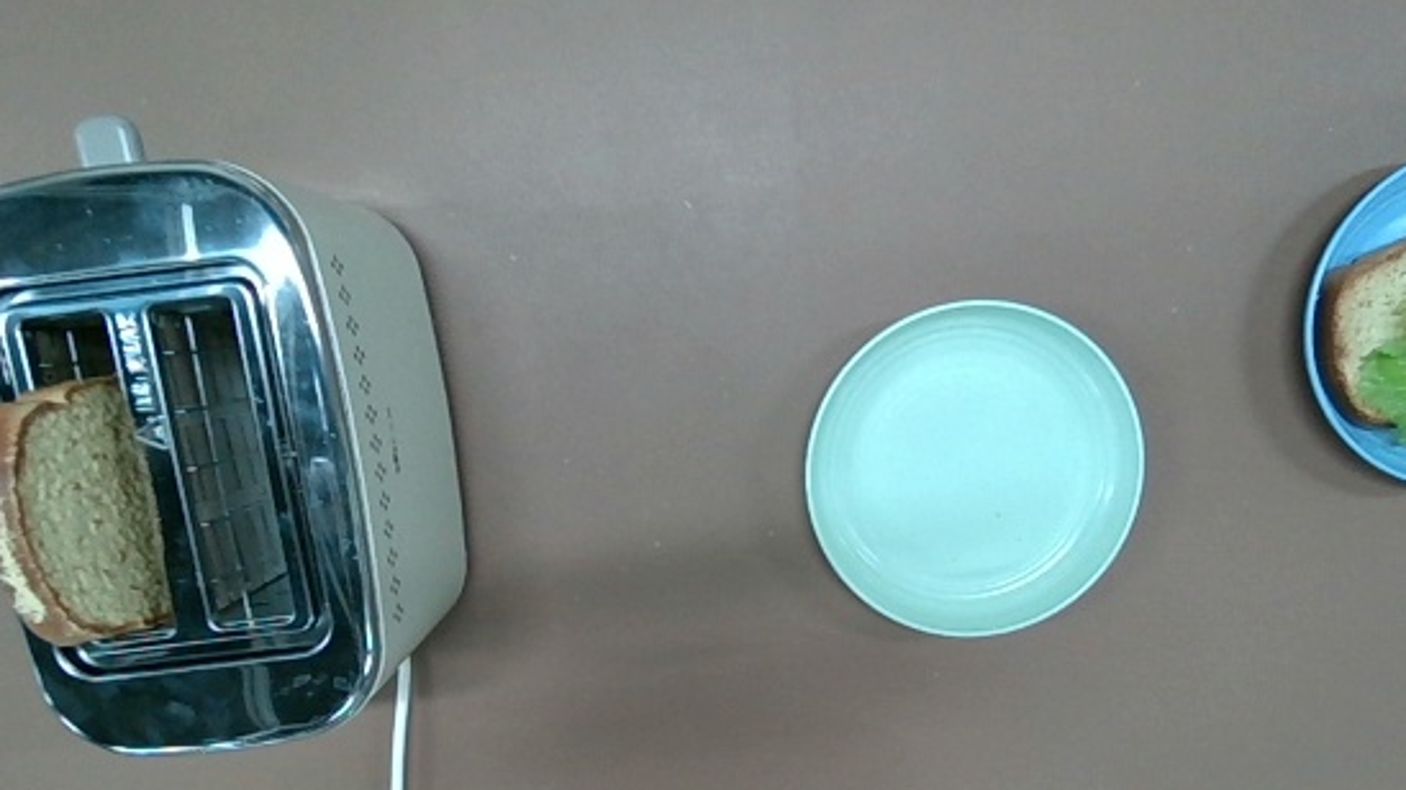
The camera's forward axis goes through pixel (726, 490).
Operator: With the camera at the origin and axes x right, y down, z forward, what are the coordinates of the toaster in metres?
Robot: [-0.192, -0.073, 0.401]
